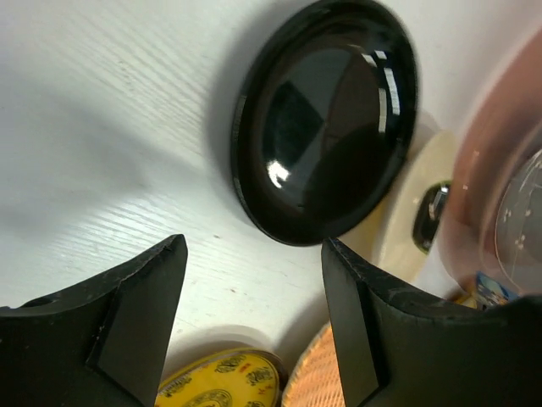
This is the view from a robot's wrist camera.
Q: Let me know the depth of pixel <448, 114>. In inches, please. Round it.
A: It's roughly 11in from the lens.
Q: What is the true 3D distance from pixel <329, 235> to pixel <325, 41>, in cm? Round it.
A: 13cm
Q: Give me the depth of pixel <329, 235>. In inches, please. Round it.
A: Its depth is about 10in.
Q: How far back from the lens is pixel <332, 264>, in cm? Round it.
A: Estimated at 13cm.
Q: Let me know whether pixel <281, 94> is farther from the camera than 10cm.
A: Yes
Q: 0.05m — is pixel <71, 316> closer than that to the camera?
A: No
